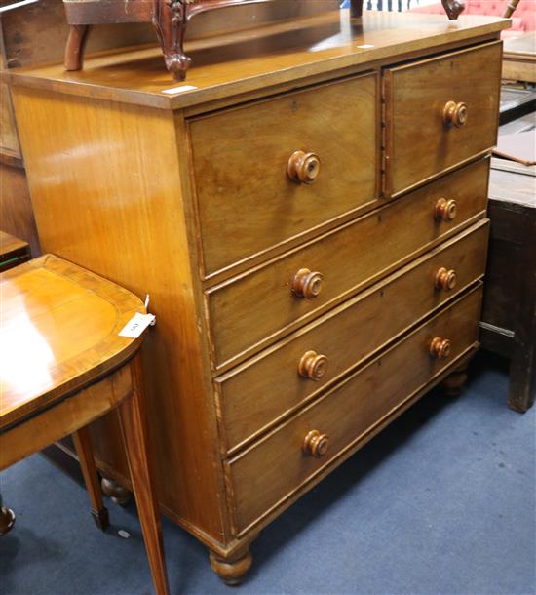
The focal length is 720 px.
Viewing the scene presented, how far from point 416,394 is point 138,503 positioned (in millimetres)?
801

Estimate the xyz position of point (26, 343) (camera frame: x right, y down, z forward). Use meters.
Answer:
(-0.38, 0.07, 1.12)

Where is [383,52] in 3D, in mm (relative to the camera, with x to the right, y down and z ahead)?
(214, -454, 1327)

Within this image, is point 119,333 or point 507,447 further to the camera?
point 507,447

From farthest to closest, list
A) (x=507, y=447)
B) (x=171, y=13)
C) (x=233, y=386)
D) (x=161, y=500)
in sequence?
(x=507, y=447)
(x=161, y=500)
(x=233, y=386)
(x=171, y=13)

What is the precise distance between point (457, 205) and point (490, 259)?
0.29 m

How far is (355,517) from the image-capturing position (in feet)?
5.51

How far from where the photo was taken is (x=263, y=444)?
139cm

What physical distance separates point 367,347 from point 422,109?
52 centimetres

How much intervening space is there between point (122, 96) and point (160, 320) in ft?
1.28

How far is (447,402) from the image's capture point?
207 cm

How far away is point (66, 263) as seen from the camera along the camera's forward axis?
1408 mm

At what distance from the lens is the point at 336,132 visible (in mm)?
1303

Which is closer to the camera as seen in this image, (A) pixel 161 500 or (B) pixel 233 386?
(B) pixel 233 386

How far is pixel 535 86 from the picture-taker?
9.18ft

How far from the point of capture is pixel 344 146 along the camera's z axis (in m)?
1.33

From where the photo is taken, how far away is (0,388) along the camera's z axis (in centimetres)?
101

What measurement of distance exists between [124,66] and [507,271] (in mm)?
1162

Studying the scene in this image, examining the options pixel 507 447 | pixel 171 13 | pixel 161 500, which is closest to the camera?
pixel 171 13

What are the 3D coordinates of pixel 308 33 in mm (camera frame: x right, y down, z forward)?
(87, -566, 1539)

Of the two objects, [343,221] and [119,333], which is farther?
[343,221]

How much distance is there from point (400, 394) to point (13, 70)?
3.69ft

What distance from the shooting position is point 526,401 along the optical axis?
1987 millimetres
